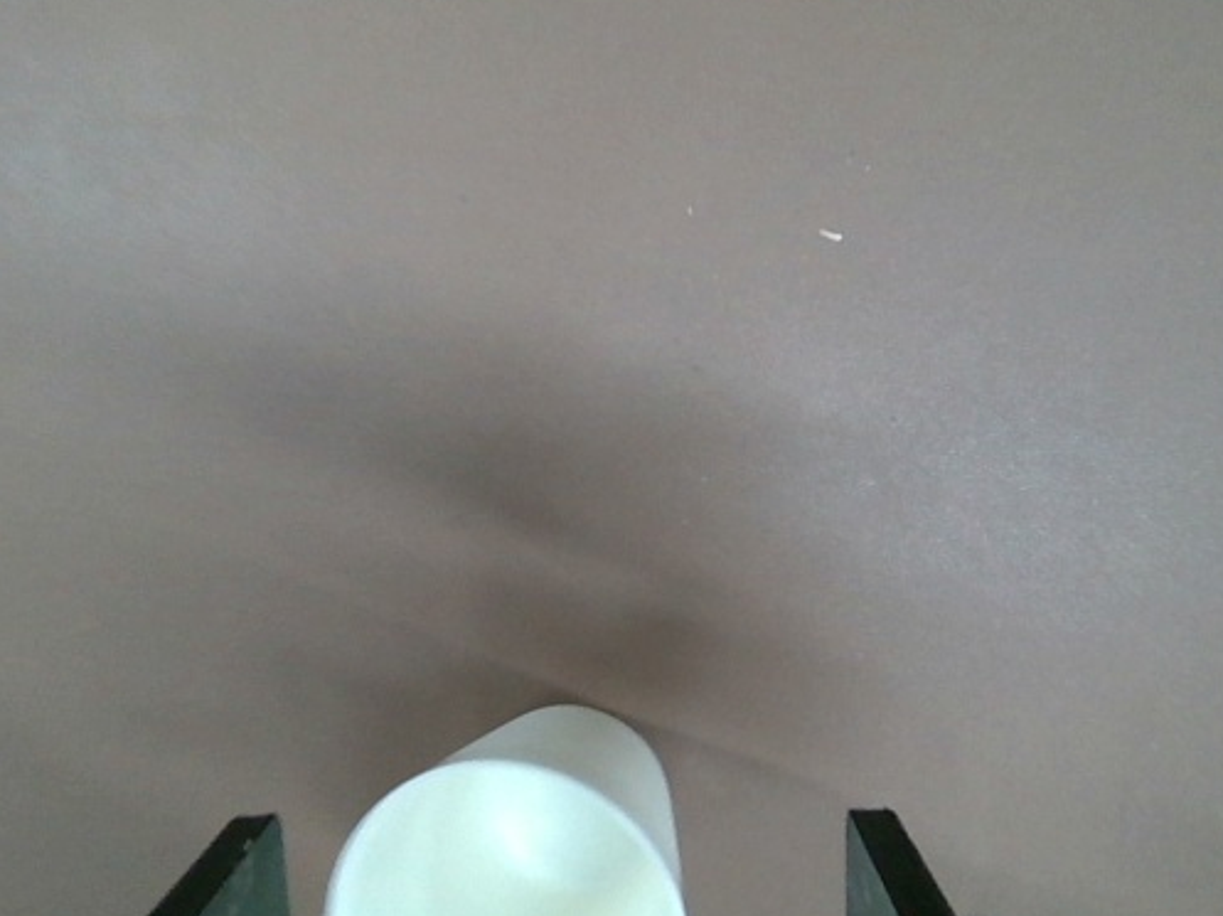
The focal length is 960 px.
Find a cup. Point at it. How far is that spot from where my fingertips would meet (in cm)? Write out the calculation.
Where the fingertips would meet: pixel (566, 826), depth ≈ 16.4 cm
Cup: pixel (505, 899), depth ≈ 26.3 cm
Ahead = object depth − fingertip depth = 26.3 − 16.4 = 9.9 cm
Right of the fingertips ≈ -2.3 cm
Down from the fingertips ≈ 5.7 cm
Straight-line distance = √(ahead² + right² + down²) = √(9.9² + (-2.3)² + 5.7²) = 11.7 cm
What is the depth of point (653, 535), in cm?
26.7
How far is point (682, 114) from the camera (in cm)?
26.2
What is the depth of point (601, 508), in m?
0.269
